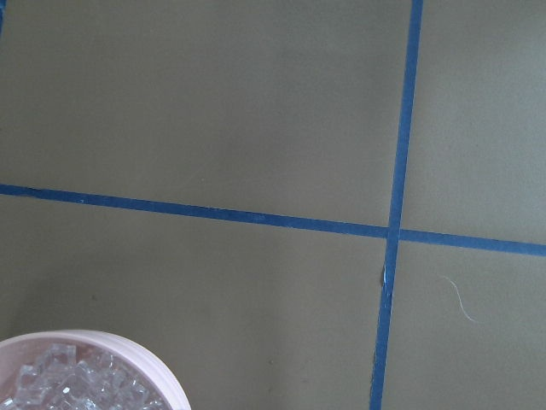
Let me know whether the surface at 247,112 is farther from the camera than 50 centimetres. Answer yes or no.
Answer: No.
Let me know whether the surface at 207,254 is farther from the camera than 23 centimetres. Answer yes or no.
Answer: Yes.
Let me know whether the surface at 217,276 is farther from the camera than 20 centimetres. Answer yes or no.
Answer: Yes.
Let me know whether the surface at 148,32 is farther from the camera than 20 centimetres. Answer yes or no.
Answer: Yes.
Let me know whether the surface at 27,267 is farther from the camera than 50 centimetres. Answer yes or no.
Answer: No.
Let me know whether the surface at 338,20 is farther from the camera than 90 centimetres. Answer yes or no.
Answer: No.
